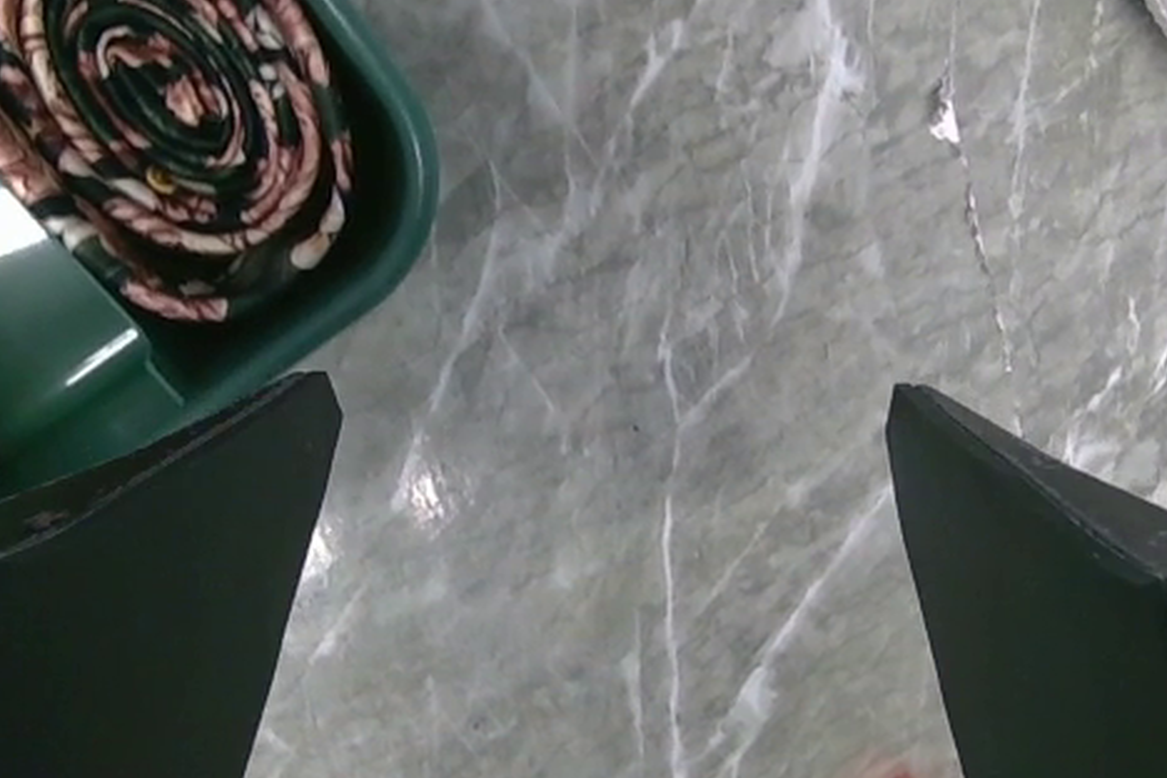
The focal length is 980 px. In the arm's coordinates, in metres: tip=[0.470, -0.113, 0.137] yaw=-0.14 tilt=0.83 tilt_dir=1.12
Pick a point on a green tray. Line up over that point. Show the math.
Green tray: at (56, 380)
Going straight down, the gripper lands at: (487, 307)
Offset right in the image: about -0.104 m
Offset up in the image: about -0.015 m
Image right, in the arm's axes = (cos(yaw), sin(yaw)) = (cos(-0.14), sin(-0.14)) = (0.990, -0.140)
Image up, in the arm's axes = (-sin(yaw), cos(yaw)) = (0.140, 0.990)
Move = offset right * image right + offset up * image up = -0.104 * (0.990, -0.140) + (-0.015) * (0.140, 0.990) = (-0.105, 0.000) m
Target = tip + move = (0.470, -0.113) + (-0.105, 0.000) = (0.365, -0.113) m
Distance to move = sqrt((-0.105)^2 + 0.000^2) = 0.105 m
Already lined up (within 0.02 m)? 0.105 >= 0.02, so no
